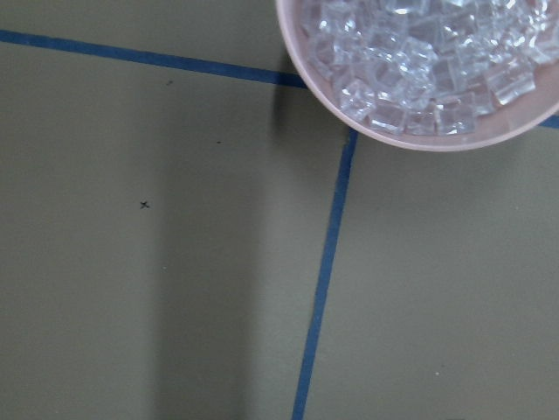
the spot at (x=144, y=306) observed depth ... 368 mm
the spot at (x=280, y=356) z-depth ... 365 mm
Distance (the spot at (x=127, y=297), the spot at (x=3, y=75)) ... 225 mm
